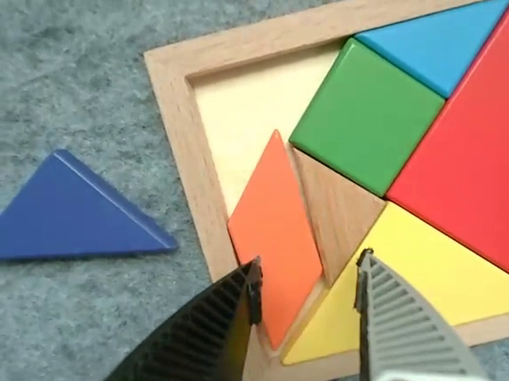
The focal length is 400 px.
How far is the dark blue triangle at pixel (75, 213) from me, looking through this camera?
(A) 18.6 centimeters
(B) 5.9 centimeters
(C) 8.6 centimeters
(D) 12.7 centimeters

(D) 12.7 centimeters

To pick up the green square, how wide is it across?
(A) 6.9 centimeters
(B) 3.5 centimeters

(B) 3.5 centimeters

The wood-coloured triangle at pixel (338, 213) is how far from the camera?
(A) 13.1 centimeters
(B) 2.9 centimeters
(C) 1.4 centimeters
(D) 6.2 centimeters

(A) 13.1 centimeters

